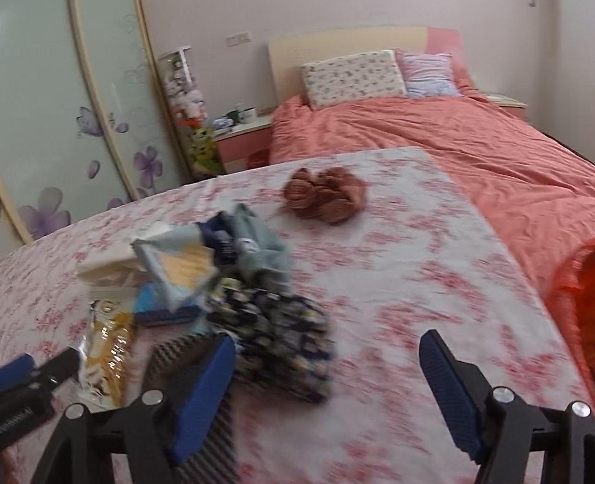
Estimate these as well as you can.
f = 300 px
**Question:** how far away is the black woven mat at pixel (205, 455) from the camera in this shot
[centimetres] A rough figure will do.
**Answer:** 14 cm.

**Question:** how far away is the brown scrunchie at pixel (326, 193) from the camera in this shot
[centimetres] A rough figure will do.
**Answer:** 30 cm.

**Question:** how far away is the dark patterned cloth at pixel (277, 338) from the camera in this shot
[centimetres] A rough figure will do.
**Answer:** 15 cm.

**Question:** how far away is the coral cover at pixel (499, 165) from the camera in this shot
[centimetres] A rough figure will do.
**Answer:** 88 cm.

**Question:** how far away is the spot at pixel (99, 99) from the camera in this shot
[centimetres] A rough figure will do.
**Answer:** 124 cm.

**Question:** how far away is the spot at pixel (336, 9) from the camera in this shot
[centimetres] A rough figure will do.
**Answer:** 170 cm.

